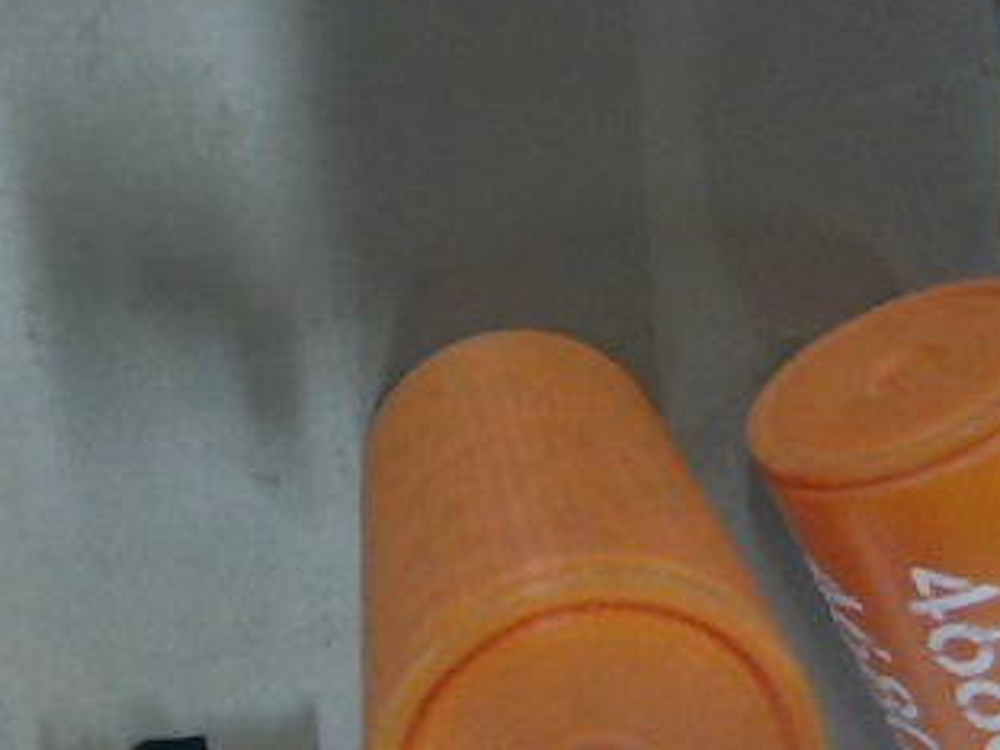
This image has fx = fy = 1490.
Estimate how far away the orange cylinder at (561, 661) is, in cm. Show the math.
True span ≈ 4.2 cm
Edges: (367, 664), (790, 658)
Apparent span = √((790 − 367)² + (664 − 658)²) = 423 px
Distance = focal length × true span / apparent span = 1490 × 4.2 / 423 = 14.8 cm
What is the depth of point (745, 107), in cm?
21.1
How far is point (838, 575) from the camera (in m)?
0.193
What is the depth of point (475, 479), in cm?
16.6
